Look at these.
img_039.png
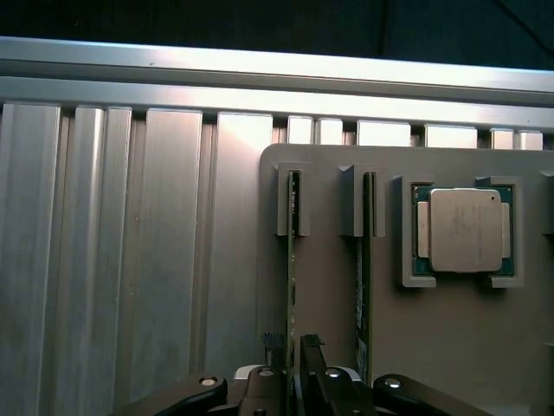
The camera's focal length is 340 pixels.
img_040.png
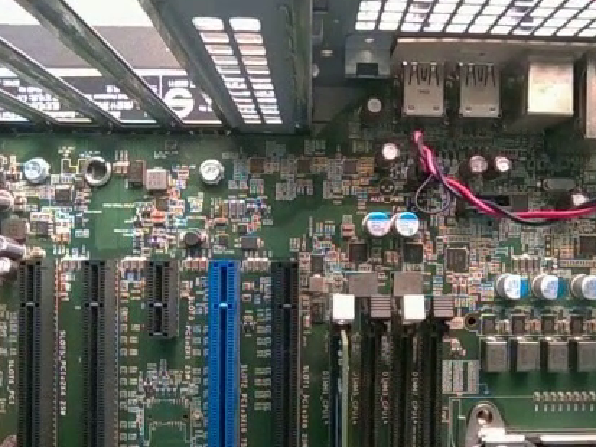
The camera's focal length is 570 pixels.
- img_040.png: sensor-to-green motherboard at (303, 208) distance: 7.7 inches.
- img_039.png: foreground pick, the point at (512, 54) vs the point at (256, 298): The point at (256, 298).
